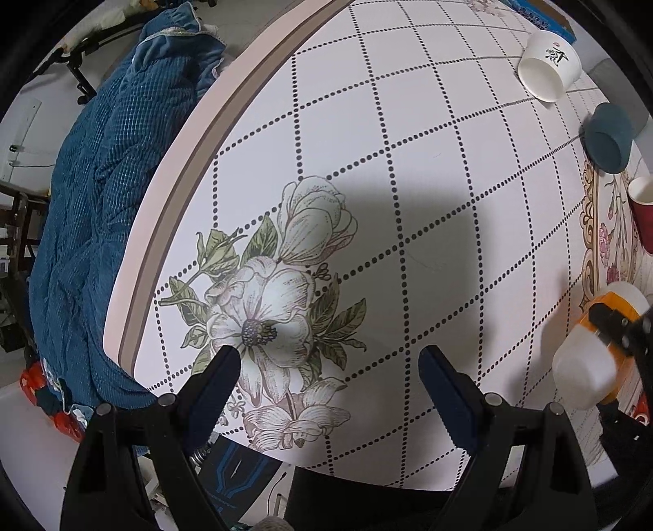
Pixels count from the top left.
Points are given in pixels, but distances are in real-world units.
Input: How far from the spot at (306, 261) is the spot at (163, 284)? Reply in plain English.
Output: approx 10.4 centimetres
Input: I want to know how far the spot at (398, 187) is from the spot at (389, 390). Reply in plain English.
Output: ~13.2 centimetres
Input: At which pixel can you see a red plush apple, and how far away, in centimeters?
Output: I'd need a view that shows the red plush apple, and this one doesn't.
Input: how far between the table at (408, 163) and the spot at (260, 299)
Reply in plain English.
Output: The distance is about 12.8 centimetres.
